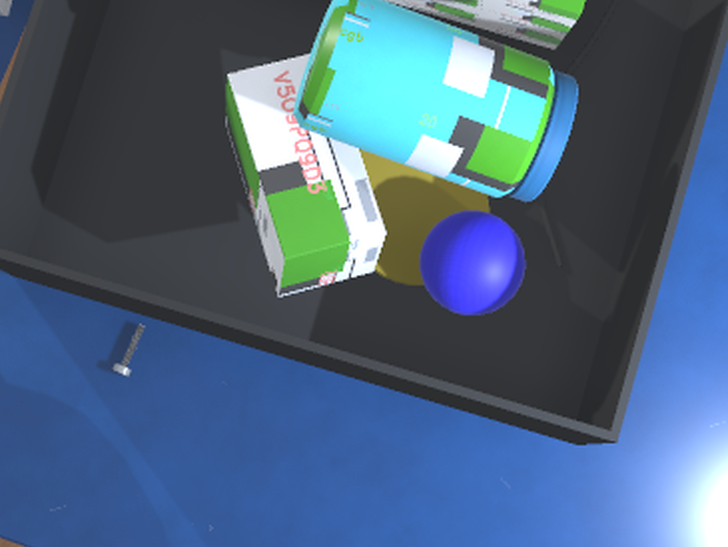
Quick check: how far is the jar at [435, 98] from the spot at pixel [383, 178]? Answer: ~15.6 cm.
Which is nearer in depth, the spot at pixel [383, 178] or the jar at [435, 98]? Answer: The jar at [435, 98].
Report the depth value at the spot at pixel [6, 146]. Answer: ~98.9 cm.
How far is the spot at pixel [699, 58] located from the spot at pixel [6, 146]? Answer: ~43.1 cm.
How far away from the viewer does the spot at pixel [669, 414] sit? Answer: ~111.8 cm.
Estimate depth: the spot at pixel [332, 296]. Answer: ~112.2 cm.
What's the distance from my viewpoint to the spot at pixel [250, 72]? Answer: ~99.9 cm.
